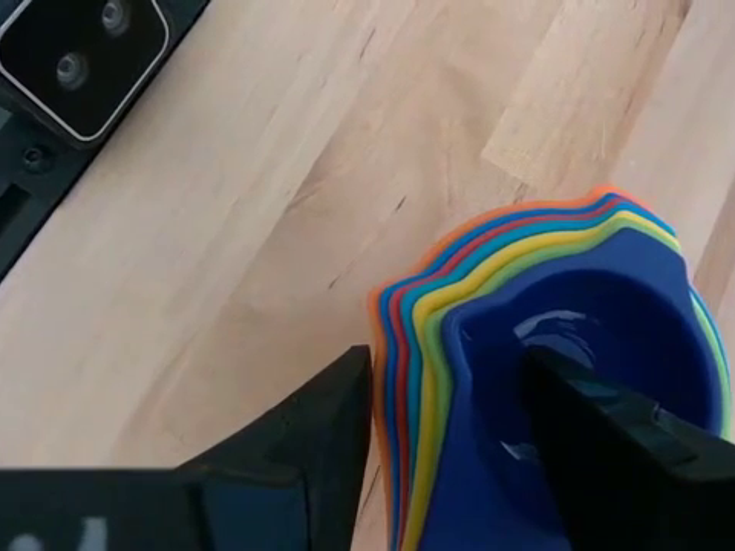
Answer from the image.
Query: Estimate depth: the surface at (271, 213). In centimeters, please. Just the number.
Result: 16.0
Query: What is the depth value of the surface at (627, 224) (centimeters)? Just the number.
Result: 9.6
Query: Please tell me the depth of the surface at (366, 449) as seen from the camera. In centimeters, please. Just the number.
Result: 9.5
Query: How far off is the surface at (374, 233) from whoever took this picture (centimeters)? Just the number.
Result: 16.3
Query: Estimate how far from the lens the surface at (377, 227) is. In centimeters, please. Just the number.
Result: 16.3
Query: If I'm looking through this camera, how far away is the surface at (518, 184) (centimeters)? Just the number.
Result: 17.1
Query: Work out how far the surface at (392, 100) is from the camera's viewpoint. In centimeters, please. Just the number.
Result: 17.0
